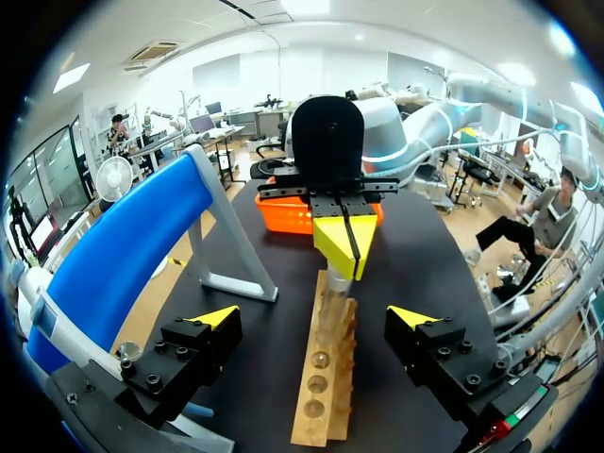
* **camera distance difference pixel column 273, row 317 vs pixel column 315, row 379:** 5.6in
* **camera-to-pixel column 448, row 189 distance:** 91.5in
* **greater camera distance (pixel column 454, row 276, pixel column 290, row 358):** pixel column 454, row 276
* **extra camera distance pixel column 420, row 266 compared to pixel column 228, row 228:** 6.4in
